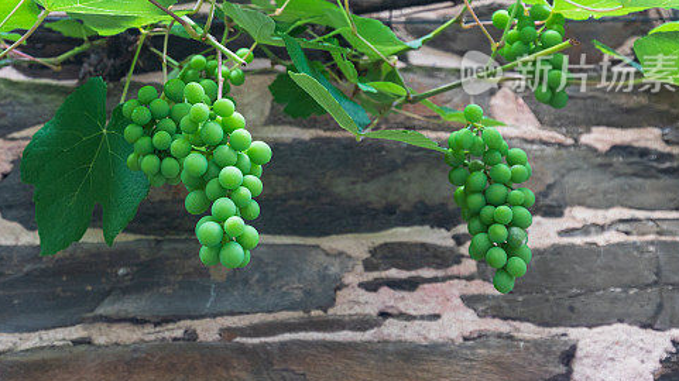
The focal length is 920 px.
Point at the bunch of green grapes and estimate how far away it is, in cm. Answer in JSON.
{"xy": [202, 154], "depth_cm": 58.6}
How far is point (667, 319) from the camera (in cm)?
86.7
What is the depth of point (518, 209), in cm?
66.8
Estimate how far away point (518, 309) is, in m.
0.859
